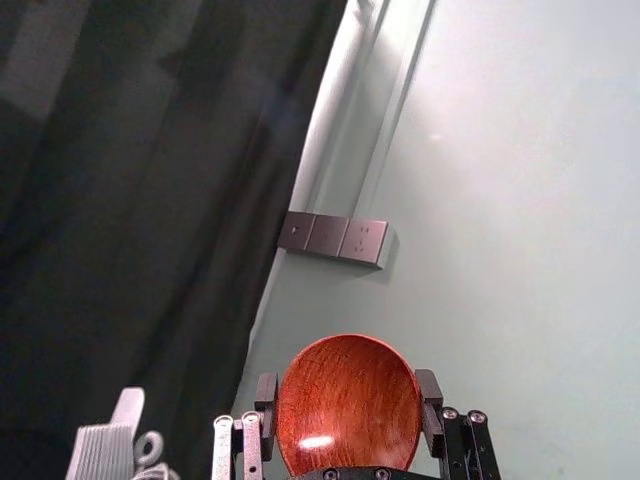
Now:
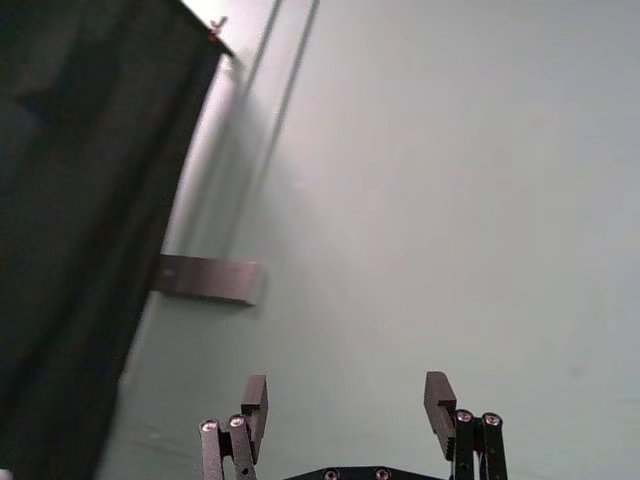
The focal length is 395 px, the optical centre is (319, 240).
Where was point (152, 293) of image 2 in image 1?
[279, 250]
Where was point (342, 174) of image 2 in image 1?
[490, 121]
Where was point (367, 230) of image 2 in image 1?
[521, 188]
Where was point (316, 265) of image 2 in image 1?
[455, 228]
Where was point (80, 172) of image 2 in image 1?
[213, 128]
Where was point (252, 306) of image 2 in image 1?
[379, 269]
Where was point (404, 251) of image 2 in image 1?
[571, 215]
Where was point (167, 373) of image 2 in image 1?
[292, 330]
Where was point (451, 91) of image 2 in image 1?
out of view
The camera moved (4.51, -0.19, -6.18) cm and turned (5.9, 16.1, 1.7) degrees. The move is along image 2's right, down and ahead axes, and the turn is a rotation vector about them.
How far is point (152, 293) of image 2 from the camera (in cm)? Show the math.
Same point in image 1: (279, 250)
Lens distortion: small
Corrected for the turn = (279, 250) rotated by (-5.9, -16.1, -1.7) degrees = (160, 296)
Shift in x = 160 - 152 = 8 px, too small to triangulate
Estimated depth ~ 90.2 cm
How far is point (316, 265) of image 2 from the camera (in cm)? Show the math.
Same point in image 1: (455, 228)
Lens distortion: small
Corrected for the turn = (455, 228) rotated by (-5.9, -16.1, -1.7) degrees = (339, 266)
Shift in x = 339 - 316 = 23 px
Pixels from centre = 339 - 319 = 20 px
Depth = (focal length * move right - pixels from centre * move ahead) / shift = (395 * 4.51 - 20 * (-6.18)) / 23 = (1781.45 - (-123.6)) / 23 = 1905.05 / 23 = 82.8 cm
